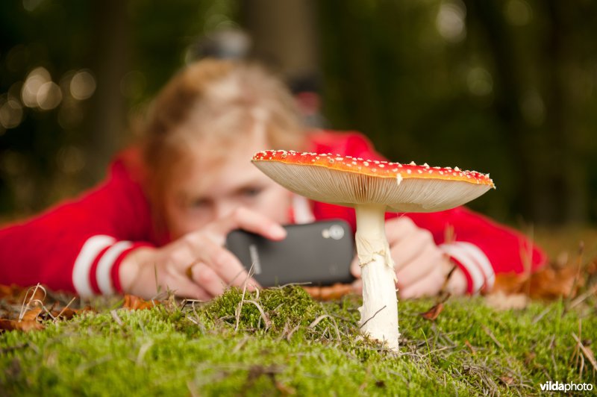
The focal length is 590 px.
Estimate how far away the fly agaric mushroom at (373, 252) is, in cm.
32.6
